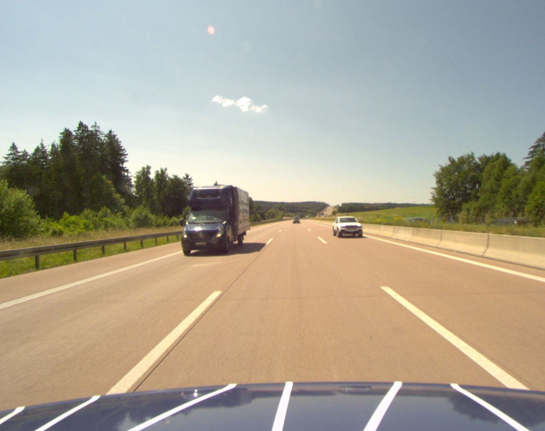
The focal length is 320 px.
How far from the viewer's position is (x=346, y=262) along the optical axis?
1130 cm

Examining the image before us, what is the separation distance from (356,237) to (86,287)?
1872cm

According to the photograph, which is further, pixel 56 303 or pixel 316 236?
pixel 316 236

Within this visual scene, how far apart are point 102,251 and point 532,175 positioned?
65.6m

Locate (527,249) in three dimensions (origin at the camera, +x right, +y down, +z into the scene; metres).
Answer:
(7.23, 0.97, 8.73)

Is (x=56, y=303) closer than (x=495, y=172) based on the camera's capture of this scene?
Yes

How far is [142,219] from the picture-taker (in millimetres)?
56085

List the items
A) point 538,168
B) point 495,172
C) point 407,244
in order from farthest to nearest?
point 495,172 > point 538,168 > point 407,244

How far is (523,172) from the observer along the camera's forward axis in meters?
58.9

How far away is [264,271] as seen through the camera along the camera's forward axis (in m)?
10.1

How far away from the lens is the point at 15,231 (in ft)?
93.7

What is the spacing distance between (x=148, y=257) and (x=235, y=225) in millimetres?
4234

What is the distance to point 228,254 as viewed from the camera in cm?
1483

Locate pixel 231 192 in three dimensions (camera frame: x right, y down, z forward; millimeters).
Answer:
(-1994, -1118, 16151)

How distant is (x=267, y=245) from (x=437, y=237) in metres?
9.49

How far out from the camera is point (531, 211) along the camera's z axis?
4801cm

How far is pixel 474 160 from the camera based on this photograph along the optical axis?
7658 centimetres

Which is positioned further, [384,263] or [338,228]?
[338,228]

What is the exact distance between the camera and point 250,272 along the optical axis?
9.94 m

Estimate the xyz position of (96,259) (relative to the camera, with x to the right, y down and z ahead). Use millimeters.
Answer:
(-7881, 1988, 14901)

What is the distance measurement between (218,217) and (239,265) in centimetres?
491

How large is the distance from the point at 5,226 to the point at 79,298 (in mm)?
27359

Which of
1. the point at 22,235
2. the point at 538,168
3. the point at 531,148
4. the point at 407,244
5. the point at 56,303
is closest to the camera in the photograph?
the point at 56,303
